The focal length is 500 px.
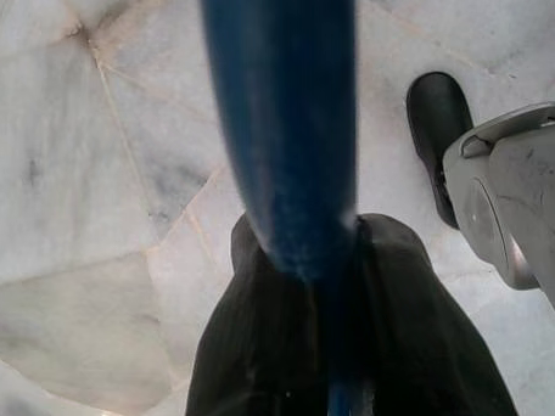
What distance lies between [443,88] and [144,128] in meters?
0.398

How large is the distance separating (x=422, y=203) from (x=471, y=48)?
20.1cm

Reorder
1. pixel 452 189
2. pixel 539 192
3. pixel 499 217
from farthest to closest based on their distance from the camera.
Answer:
pixel 452 189 → pixel 499 217 → pixel 539 192

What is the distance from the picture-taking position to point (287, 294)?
0.218 ft

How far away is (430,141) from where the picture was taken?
0.576 metres

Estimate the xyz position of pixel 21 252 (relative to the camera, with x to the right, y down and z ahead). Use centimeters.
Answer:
(-40.4, 7.0, 78.1)

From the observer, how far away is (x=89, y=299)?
2.549ft

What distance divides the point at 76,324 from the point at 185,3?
0.521 m

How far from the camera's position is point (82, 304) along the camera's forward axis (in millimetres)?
783

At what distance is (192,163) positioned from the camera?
0.679m

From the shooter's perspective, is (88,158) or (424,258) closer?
(424,258)

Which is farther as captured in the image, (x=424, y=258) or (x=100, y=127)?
(x=100, y=127)

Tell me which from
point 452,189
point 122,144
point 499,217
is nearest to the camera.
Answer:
point 499,217

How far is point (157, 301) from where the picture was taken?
29.56 inches

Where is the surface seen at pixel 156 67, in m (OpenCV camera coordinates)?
(-0.164, -0.189, 0.654)

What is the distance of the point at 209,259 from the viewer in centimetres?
71.3

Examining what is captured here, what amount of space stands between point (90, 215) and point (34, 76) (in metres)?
0.217

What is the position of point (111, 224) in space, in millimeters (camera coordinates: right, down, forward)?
(-247, 24, 736)

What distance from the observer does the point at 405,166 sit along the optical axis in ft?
2.067

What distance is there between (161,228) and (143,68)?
0.226 m

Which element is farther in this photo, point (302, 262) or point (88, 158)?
point (88, 158)

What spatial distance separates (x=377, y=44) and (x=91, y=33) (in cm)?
38.5

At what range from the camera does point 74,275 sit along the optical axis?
77.2 centimetres
